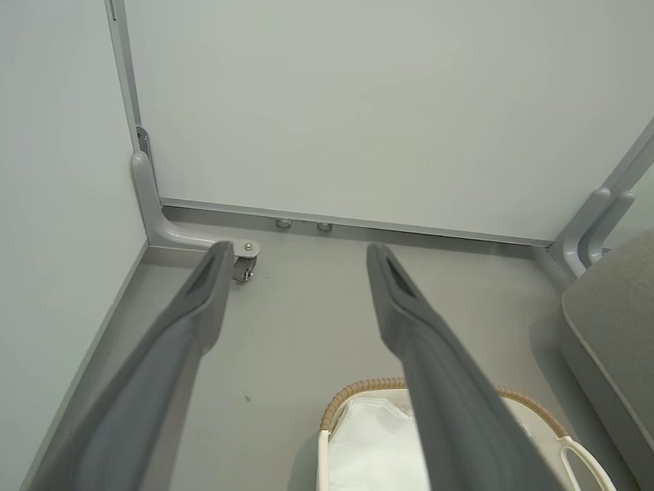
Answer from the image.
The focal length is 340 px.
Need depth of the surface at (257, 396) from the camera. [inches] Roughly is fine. 20 in
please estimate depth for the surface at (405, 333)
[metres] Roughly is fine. 0.08 m
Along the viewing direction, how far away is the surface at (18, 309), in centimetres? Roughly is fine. 27 cm
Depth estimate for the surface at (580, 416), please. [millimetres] 592 mm
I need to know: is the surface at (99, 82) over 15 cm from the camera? yep
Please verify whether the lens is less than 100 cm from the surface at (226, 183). yep
